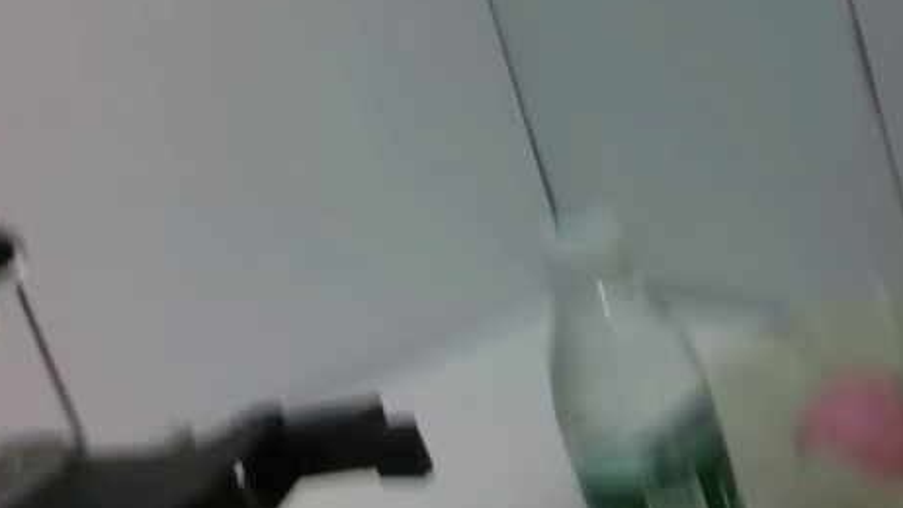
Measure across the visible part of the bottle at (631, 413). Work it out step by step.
Real span ≈ 5.8 cm
Endpoints: (561, 435), (711, 390)
Span in the image = √((711 − 561)² + (435 − 390)²) = 157 px
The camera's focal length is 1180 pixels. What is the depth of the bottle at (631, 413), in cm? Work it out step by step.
Distance from the camera = focal length × real span / span in the image = 1180 × 5.8 / 157 = 43.6 cm
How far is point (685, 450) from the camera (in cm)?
42.4
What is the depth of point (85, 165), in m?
0.824
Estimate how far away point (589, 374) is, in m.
0.429
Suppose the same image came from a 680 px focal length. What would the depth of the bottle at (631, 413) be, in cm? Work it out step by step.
Distance from the camera = focal length × real span / span in the image = 680 × 5.8 / 157 = 25.1 cm
